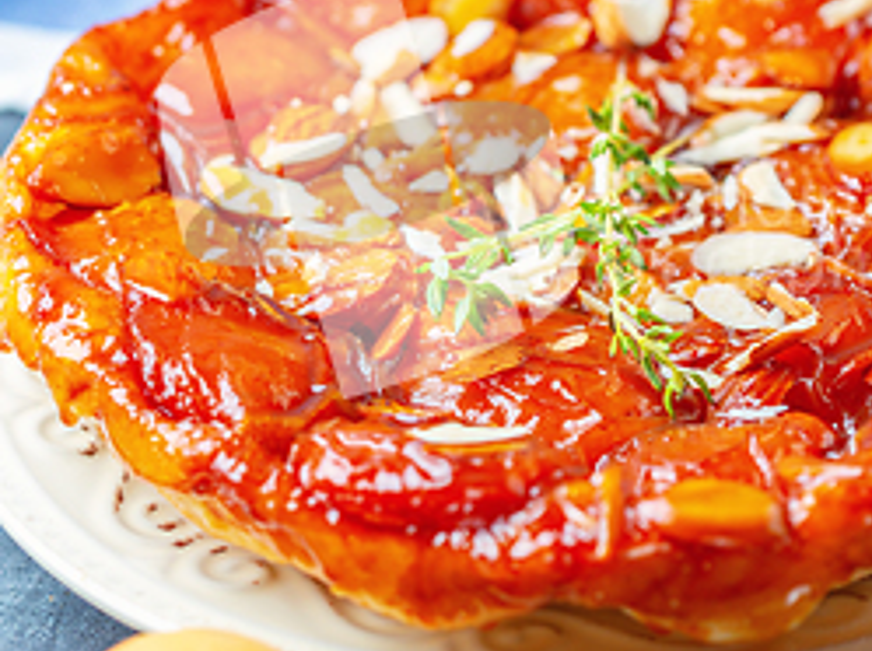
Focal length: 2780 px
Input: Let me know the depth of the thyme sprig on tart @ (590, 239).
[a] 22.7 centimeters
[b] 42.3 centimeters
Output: [b] 42.3 centimeters
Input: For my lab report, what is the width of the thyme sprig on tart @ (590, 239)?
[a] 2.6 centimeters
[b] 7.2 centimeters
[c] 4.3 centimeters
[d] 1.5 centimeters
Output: [c] 4.3 centimeters
